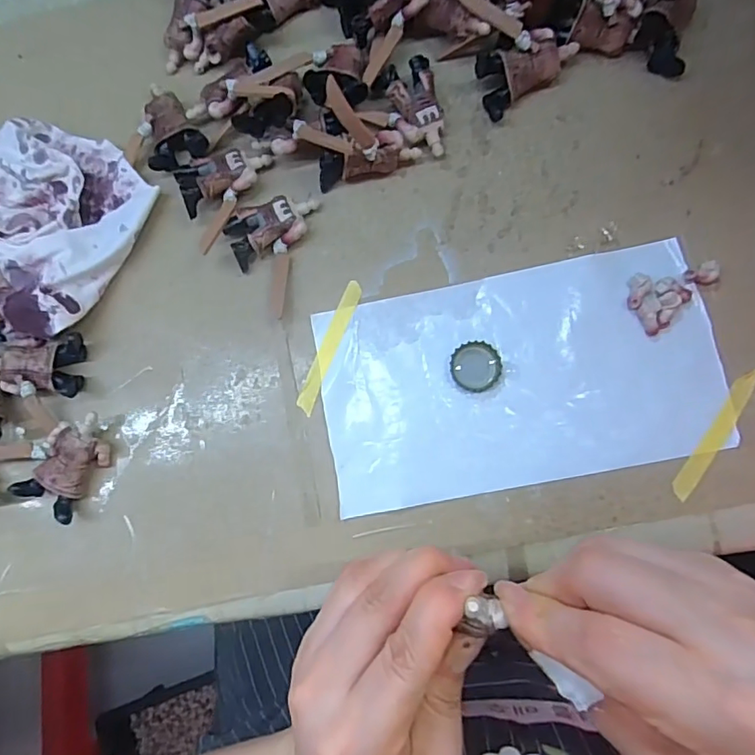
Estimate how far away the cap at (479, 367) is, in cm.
30.3
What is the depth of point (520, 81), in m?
0.30
